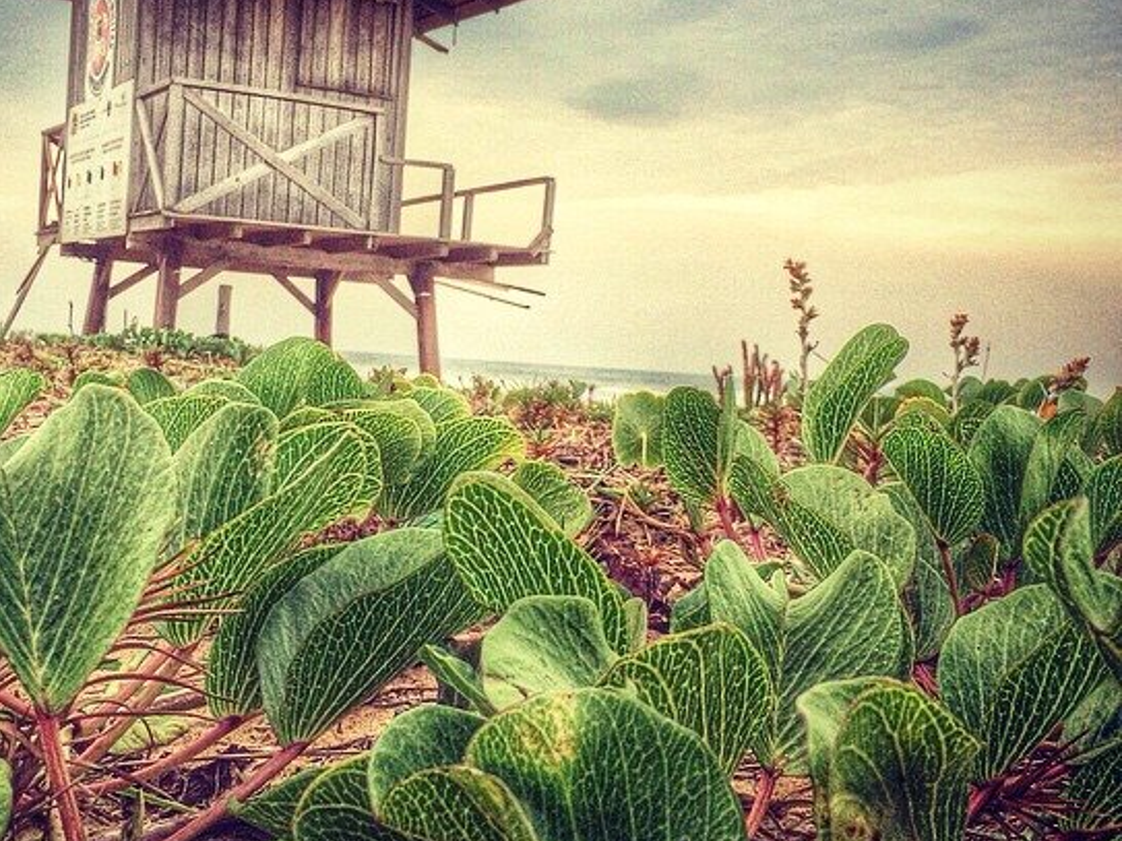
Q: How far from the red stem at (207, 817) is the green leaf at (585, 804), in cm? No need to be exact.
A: Around 9 centimetres.
